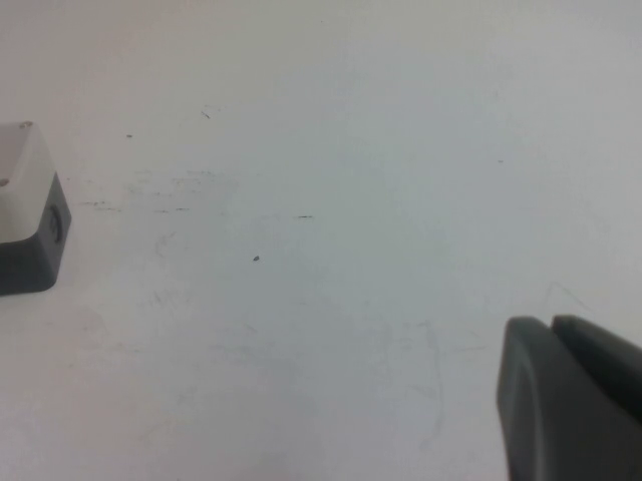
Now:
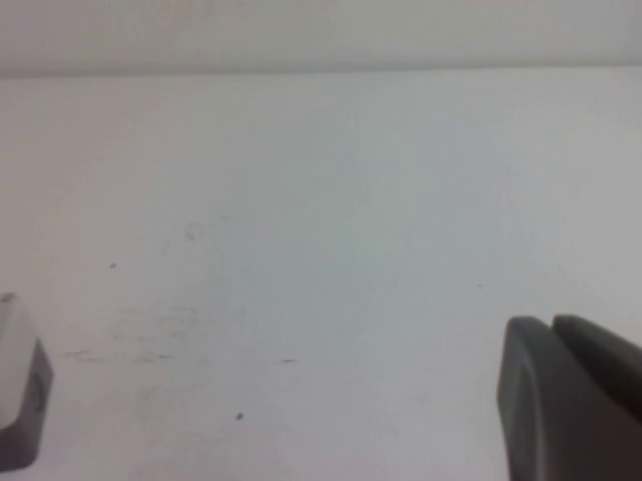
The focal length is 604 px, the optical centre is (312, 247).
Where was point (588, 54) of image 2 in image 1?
out of view
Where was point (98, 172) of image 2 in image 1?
[117, 59]
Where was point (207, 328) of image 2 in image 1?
[223, 187]
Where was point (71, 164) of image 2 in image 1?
[90, 52]
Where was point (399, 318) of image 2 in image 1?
[416, 183]
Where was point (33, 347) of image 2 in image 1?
[52, 179]
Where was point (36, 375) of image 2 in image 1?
[54, 208]
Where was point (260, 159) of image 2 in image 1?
[279, 52]
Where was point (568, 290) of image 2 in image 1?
[588, 163]
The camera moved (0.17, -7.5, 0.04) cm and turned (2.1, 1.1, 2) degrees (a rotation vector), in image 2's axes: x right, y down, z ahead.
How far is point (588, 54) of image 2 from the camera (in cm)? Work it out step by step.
Same point in image 1: out of view, so can't triangulate
Depth ≈ 68.2 cm
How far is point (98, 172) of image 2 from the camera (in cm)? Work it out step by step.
Same point in image 1: (117, 59)
Lens distortion: small
Corrected for the turn = (117, 59) rotated by (-2.1, -1.1, -2) degrees = (100, 89)
Parallax in y = 89 - 172 = -83 px
Pixels from centre = 89 - 247 = -158 px
Depth = (focal length * move down - pixels from centre * move ahead) / parallax = (604 * (-7.5) - (-158) * 0.04) / (-83) = (-4530 - (-6.32)) / (-83) = -4523.68 / (-83) = 54.5 cm
